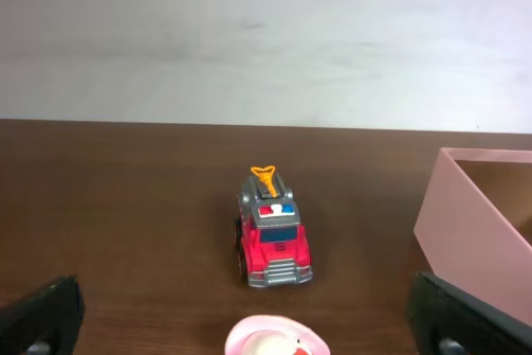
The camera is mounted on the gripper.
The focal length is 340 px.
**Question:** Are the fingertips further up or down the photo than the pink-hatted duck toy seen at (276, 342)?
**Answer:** The fingertips are further up in the photo.

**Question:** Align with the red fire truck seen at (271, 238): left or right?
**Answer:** Going by the photo, right.

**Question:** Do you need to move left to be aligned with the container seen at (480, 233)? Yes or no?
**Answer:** no

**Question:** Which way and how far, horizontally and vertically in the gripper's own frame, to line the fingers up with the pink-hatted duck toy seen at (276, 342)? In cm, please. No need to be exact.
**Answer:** To center the pink-hatted duck toy seen at (276, 342) on the tool axis, the gripper moves 2 cm to the right and 12 cm down.

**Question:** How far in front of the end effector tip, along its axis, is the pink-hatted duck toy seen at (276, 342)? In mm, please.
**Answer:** Roughly 73 mm ahead of the tips.

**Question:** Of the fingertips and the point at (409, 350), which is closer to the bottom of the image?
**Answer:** The point at (409, 350) is nearer the bottom of the image than the fingertips.

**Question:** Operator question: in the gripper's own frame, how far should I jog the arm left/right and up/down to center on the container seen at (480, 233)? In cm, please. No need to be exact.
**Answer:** To line the gripper up with the container seen at (480, 233) in its own frame, it should move 17 cm to the right and 8 cm down.

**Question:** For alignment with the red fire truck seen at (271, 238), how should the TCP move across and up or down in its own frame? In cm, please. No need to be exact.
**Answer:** Aligning the claw with the red fire truck seen at (271, 238) in gripper coordinates takes 2 cm to the right and 11 cm down.

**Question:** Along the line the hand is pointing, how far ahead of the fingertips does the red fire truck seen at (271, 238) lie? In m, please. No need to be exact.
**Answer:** It's 0.17 m.

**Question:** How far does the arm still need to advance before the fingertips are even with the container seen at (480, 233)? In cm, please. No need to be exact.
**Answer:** 14 cm forward.

